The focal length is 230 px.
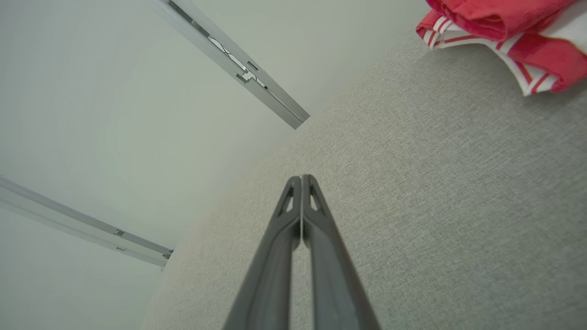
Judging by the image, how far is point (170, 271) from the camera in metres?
0.542

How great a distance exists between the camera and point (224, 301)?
0.979 feet

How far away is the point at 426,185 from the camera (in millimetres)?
183

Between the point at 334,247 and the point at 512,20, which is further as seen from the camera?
the point at 512,20

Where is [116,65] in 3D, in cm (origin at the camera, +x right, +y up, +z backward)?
(-52.0, 28.9, -65.2)

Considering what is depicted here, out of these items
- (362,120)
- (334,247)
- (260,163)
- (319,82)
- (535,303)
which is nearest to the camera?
(334,247)

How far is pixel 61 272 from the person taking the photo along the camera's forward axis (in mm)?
1054

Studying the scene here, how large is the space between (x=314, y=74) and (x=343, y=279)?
0.697 m

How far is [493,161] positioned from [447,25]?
135mm

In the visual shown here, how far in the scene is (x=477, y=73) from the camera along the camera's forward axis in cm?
20.5

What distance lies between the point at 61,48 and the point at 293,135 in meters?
0.744

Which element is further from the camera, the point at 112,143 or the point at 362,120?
the point at 112,143

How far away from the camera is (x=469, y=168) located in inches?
6.53

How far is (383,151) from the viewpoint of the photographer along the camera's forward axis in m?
0.237

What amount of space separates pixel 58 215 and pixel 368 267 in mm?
1420

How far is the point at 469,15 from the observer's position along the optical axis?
0.170 m

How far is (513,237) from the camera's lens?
0.129 meters

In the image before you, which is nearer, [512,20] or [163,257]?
[512,20]

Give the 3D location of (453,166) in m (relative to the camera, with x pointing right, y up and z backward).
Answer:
(0.127, -0.002, -0.175)

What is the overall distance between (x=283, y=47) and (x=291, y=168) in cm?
43.9

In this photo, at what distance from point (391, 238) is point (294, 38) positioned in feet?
1.993

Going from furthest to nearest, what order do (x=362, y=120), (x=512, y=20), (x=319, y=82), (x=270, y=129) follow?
1. (x=270, y=129)
2. (x=319, y=82)
3. (x=362, y=120)
4. (x=512, y=20)

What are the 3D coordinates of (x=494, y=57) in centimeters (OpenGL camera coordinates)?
(18.6, 9.7, -19.9)
